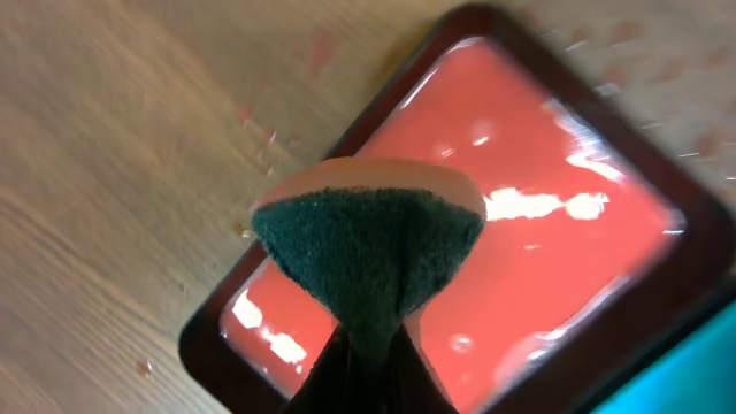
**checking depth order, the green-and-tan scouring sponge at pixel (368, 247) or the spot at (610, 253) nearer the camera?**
The green-and-tan scouring sponge at pixel (368, 247), I think.

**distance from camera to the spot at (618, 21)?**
Estimated at 208 millimetres.

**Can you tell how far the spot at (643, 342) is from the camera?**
Approximately 191 millimetres.

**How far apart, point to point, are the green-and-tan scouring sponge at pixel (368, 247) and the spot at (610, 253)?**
About 208 millimetres, straight-line.

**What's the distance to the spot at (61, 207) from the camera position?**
268 millimetres from the camera.

